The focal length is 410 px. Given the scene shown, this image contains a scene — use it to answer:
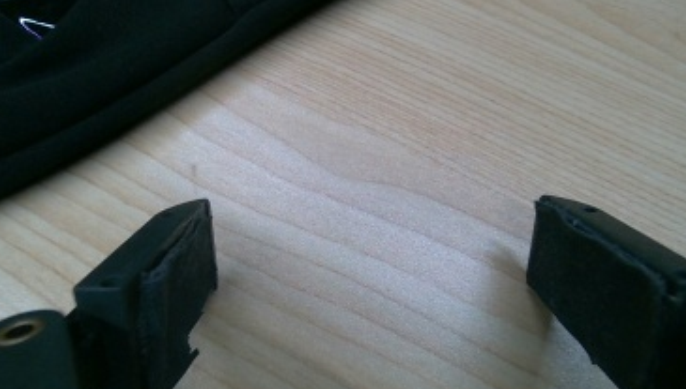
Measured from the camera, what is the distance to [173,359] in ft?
0.217

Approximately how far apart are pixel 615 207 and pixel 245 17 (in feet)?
0.421

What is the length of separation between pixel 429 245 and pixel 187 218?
0.205 feet

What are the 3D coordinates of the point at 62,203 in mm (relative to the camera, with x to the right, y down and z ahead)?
(-79, 3, 113)

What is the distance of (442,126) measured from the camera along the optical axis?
12.9 cm

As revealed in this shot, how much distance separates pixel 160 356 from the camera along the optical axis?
0.061 m

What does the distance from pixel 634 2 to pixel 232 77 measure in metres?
0.157

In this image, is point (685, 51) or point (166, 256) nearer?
point (166, 256)

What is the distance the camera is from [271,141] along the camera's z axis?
125 millimetres

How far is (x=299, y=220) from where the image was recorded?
0.112 m

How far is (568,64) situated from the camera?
0.143 metres

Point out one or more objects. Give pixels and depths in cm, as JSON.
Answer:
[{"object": "black glove", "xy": [81, 70], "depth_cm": 11.9}]

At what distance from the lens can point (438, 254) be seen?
0.108m

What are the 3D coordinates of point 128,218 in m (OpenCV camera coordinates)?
(-0.059, 0.007, 0.111)

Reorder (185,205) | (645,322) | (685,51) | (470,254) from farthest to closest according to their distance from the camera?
(685,51)
(470,254)
(185,205)
(645,322)

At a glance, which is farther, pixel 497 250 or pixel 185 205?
pixel 497 250

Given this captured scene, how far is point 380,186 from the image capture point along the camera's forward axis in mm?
118
